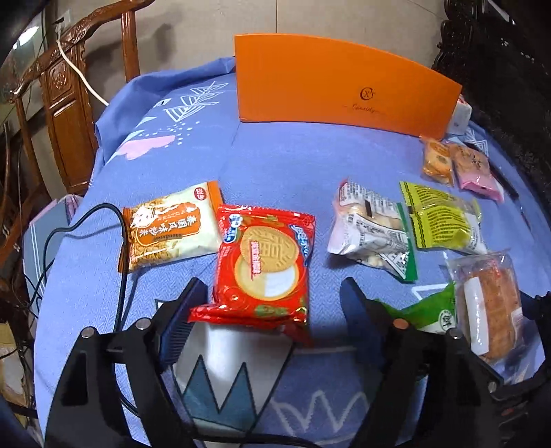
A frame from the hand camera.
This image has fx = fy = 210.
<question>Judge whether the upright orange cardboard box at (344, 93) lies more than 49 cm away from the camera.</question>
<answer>No.</answer>
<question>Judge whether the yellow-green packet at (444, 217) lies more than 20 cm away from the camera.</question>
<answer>No.</answer>
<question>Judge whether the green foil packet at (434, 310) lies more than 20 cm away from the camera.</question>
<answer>No.</answer>
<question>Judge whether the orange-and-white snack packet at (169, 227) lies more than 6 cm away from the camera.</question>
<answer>Yes.</answer>
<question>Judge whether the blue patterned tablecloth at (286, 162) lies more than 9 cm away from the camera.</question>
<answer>Yes.</answer>
